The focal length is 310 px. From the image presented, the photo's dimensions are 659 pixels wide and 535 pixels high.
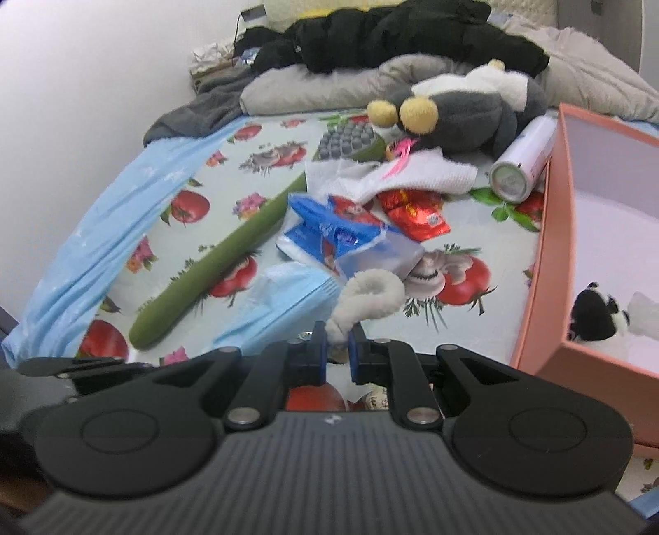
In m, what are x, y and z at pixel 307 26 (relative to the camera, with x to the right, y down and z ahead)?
(-0.066, -0.572, 0.601)

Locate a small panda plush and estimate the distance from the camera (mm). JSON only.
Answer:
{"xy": [593, 313], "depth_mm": 138}

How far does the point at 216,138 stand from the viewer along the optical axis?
2.190 ft

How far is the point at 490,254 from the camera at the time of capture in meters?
0.298

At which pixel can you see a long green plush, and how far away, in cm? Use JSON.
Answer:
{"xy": [218, 264], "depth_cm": 34.5}

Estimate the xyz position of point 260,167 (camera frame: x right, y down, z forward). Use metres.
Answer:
(-0.131, -0.158, 0.515)

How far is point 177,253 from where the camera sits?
394mm

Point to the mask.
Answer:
(284, 296)

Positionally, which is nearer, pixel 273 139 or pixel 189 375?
pixel 189 375

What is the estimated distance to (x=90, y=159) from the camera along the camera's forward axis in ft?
3.353

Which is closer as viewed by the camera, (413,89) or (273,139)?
(413,89)

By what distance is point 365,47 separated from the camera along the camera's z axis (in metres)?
0.599

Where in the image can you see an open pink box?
(556, 247)

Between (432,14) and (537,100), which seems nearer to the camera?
(537,100)

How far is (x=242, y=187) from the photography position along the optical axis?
484 millimetres

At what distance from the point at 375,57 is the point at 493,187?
1.531ft

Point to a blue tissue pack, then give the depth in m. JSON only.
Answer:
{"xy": [330, 235], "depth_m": 0.299}

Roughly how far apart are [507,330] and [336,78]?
647mm

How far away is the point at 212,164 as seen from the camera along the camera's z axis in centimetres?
52.5

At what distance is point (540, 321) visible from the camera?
16.2 centimetres

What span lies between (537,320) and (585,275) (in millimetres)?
146

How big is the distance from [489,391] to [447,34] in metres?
0.662
